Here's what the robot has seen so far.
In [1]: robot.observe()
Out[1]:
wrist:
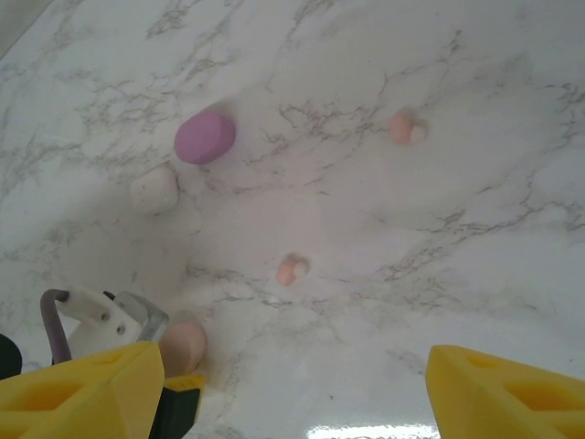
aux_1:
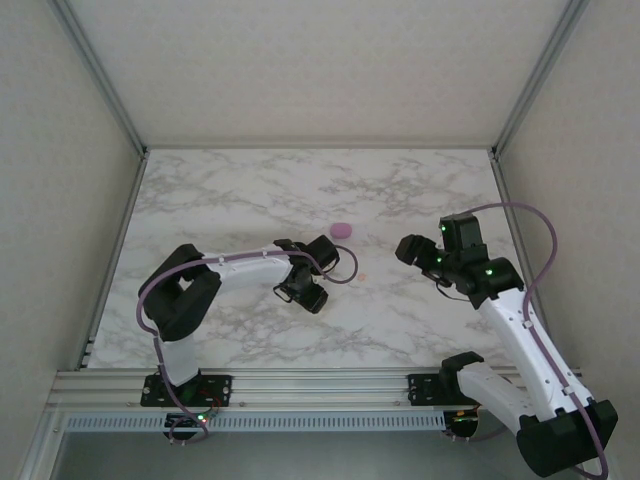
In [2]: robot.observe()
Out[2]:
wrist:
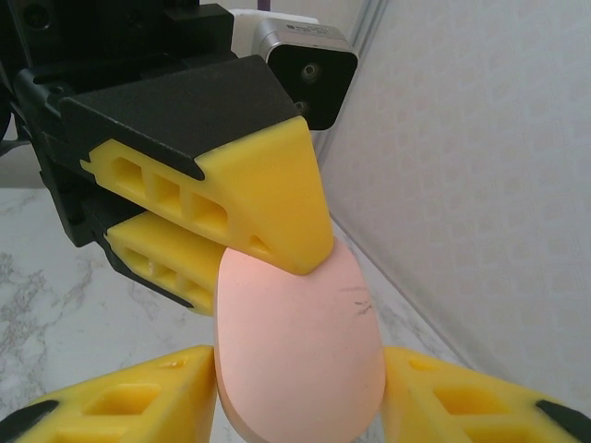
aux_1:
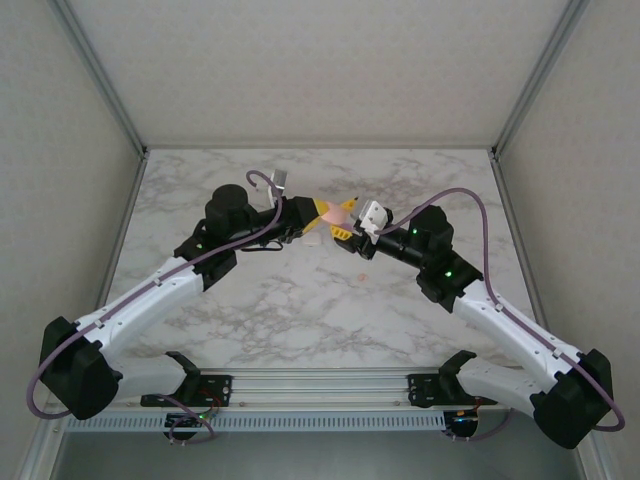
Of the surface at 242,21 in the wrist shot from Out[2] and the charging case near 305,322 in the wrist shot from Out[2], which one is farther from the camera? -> The surface at 242,21 in the wrist shot from Out[2]
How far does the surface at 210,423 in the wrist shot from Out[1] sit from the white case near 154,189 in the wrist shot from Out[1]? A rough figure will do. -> 0.23 meters
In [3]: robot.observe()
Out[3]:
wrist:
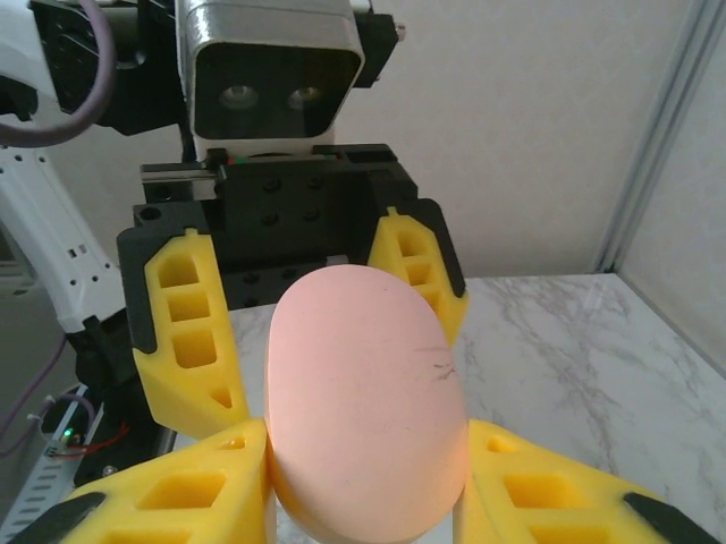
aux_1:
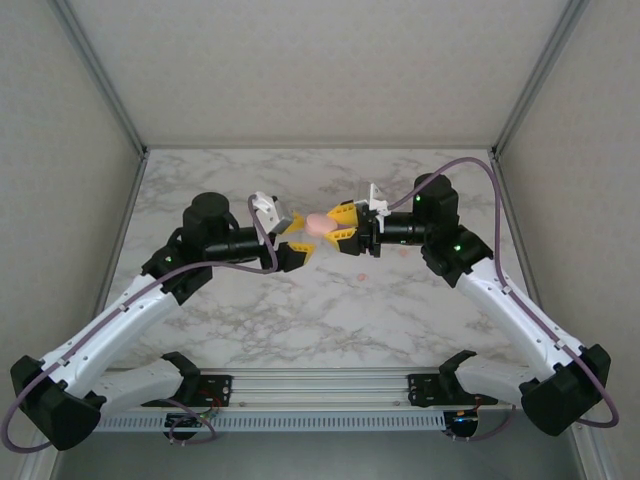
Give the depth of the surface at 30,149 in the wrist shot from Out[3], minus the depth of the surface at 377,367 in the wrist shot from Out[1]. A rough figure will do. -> 0.12 meters
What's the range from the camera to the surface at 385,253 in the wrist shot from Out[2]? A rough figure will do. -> 0.75 meters
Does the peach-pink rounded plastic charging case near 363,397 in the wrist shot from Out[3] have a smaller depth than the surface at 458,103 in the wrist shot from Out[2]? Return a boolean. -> True
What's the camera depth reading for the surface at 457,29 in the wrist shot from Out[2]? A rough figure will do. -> 0.60 meters
